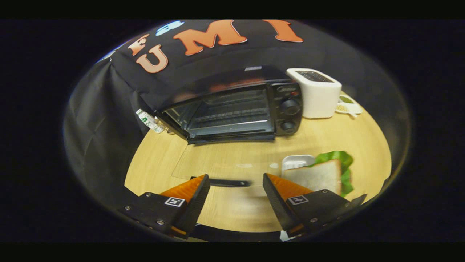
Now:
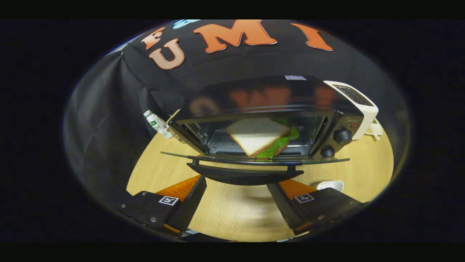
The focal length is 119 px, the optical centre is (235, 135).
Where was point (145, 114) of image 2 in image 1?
[137, 112]
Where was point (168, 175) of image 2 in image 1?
[158, 164]
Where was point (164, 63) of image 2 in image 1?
[150, 67]
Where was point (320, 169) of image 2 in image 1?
[289, 144]
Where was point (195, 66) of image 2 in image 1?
[178, 67]
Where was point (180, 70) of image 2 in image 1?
[165, 73]
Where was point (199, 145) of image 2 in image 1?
[180, 130]
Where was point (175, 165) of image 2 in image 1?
[164, 154]
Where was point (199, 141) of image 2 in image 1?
[180, 126]
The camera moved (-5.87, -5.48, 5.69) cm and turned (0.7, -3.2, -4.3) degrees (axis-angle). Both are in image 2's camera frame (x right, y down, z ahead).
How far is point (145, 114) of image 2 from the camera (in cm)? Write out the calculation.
Match in image 1: (137, 112)
Lens distortion: too large to triangulate
Depth ~ 43.2 cm
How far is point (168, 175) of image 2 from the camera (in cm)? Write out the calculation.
Match in image 1: (158, 164)
Lens distortion: too large to triangulate
Depth ~ 37.8 cm
